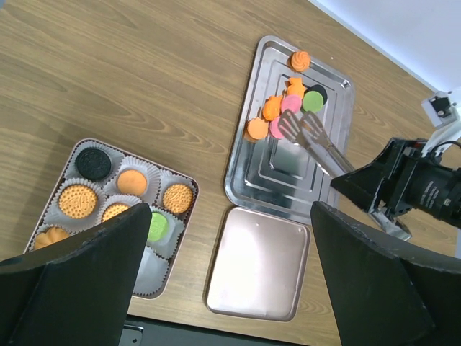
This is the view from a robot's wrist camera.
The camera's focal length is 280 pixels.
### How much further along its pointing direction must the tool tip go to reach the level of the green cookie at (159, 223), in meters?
Around 0.14 m forward.

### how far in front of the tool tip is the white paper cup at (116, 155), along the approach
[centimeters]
21 cm along the approach axis.

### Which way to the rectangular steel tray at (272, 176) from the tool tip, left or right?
Pretty sure it's right.

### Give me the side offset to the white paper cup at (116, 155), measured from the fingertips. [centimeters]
17 cm to the left, roughly.

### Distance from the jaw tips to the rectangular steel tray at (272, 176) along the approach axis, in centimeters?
26 cm ahead.

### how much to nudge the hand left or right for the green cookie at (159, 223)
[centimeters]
It comes to 11 cm to the left.

